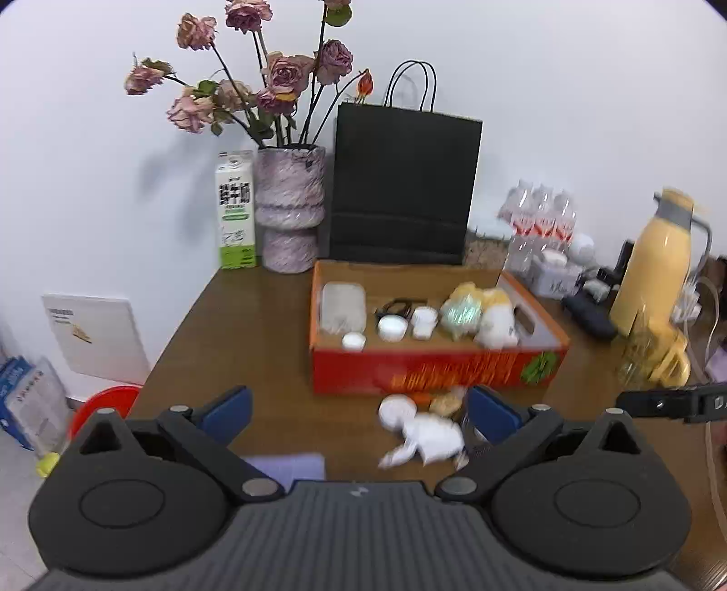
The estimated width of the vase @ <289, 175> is 5.0 inches.
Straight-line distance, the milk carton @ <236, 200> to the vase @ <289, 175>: 4.8 inches.
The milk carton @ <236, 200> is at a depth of 23.1 inches.
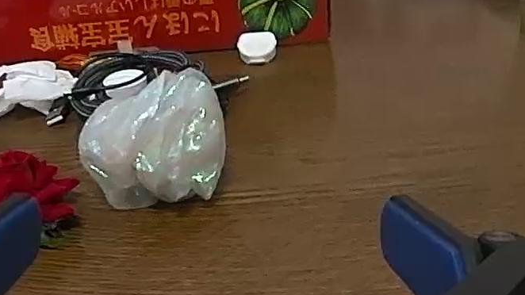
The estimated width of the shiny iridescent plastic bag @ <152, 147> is 2.7 inches.
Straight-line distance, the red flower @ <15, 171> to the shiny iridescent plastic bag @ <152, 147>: 2.8 inches.
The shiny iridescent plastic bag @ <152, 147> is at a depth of 10.0 inches.
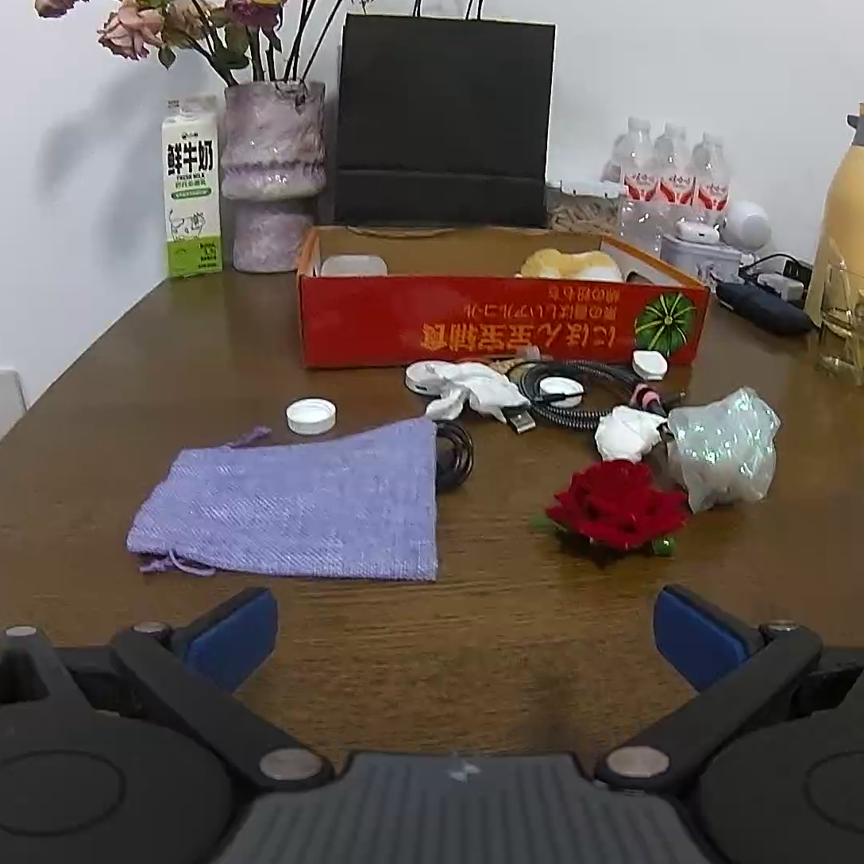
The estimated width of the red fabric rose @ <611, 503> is 2.0 inches.
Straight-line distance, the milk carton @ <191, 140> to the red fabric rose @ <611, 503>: 25.9 inches.
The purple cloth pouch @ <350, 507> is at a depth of 10.5 inches.
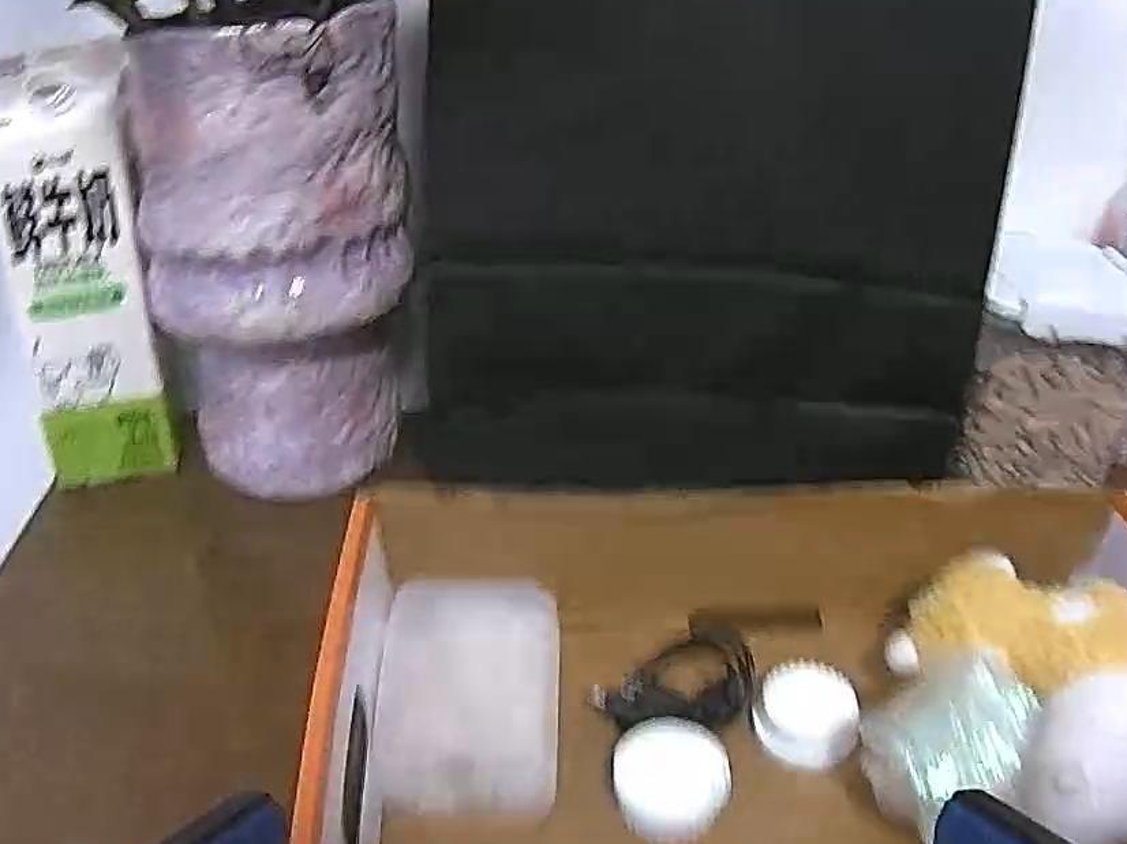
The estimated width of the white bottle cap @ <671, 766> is 1.6 inches.
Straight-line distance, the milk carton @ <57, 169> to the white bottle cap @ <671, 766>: 15.2 inches.
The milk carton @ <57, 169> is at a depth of 16.0 inches.
